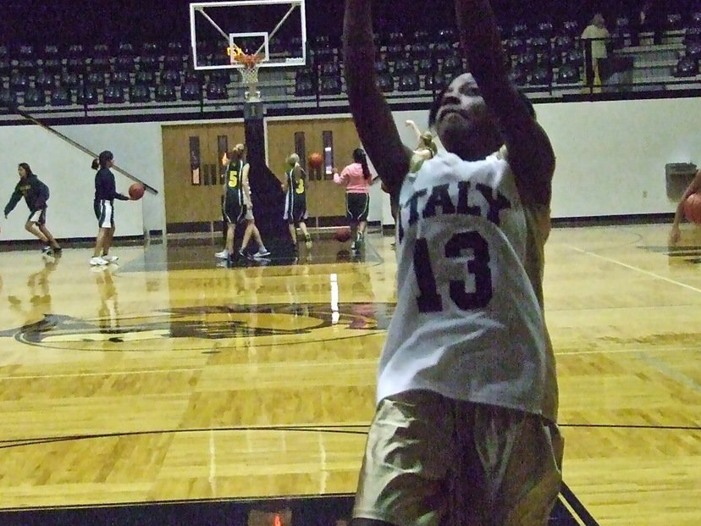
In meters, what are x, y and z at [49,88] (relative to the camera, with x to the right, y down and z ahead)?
(-6.36, -3.68, 21.24)

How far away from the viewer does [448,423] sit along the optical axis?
2265 millimetres

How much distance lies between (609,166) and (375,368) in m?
14.1

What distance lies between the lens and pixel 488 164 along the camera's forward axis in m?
2.39

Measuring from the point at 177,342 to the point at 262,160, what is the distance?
25.5ft

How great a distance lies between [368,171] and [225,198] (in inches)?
86.5

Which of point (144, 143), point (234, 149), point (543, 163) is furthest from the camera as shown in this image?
point (144, 143)

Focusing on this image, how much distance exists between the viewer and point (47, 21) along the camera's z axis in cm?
2211

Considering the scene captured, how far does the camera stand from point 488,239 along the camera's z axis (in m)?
2.32

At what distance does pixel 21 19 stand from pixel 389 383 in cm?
2174

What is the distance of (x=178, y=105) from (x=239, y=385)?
1560 cm

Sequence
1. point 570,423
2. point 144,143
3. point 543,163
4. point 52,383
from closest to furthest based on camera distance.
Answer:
point 543,163
point 570,423
point 52,383
point 144,143

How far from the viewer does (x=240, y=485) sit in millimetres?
4330

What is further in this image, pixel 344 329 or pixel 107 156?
pixel 107 156

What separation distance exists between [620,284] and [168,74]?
44.5 feet

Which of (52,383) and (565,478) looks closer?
(565,478)

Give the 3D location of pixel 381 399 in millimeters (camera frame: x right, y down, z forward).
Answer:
(69, 305, 2311)

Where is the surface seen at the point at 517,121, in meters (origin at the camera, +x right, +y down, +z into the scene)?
(0.37, -0.31, 2.27)

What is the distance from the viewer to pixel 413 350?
7.56 feet

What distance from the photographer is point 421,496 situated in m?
2.21

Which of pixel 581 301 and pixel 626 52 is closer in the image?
pixel 581 301

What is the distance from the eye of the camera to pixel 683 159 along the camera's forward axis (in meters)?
19.6

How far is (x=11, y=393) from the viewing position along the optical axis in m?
6.29
